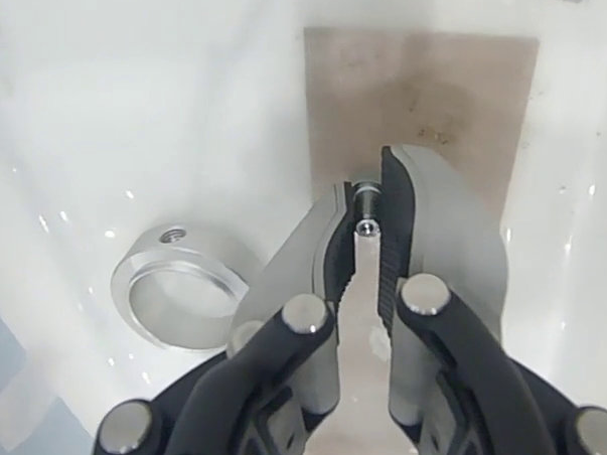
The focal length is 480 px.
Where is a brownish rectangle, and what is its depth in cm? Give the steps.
Position in the image: (452, 94)
Edge pixels: (308, 115), (521, 127)
Apparent size = √((521 − 308)² + (127 − 115)²) = 213 px
Physical size ≈ 5.9 cm
Distance from the camera = focal length × physical size / apparent size = 480 × 5.9 / 213 = 13.3 cm
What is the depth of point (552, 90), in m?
0.130
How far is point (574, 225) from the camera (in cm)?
15.3
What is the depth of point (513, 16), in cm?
12.0
